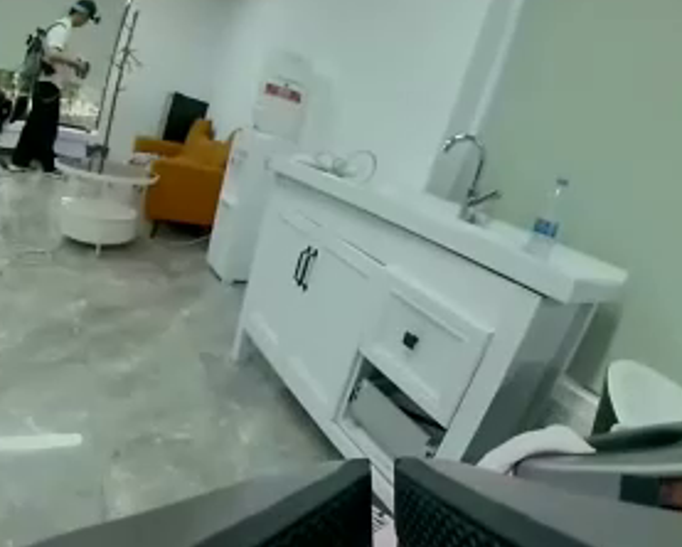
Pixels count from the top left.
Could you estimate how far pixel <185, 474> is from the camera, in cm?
87.7 centimeters.

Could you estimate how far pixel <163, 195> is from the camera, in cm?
233.4 centimeters.

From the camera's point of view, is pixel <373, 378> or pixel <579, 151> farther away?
Pixel <579, 151>.

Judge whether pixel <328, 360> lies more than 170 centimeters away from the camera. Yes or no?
No.

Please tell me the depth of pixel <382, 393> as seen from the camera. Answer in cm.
83.7 centimeters.

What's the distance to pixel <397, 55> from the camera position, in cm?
150.0 centimeters.

